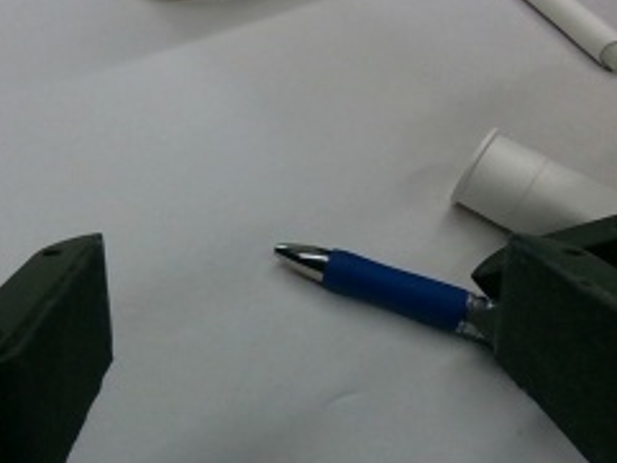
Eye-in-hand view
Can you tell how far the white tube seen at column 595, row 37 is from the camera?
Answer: roughly 235 mm
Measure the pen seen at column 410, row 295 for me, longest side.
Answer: roughly 58 mm
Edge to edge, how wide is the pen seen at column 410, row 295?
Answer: roughly 11 mm
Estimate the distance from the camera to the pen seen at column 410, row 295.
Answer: roughly 152 mm
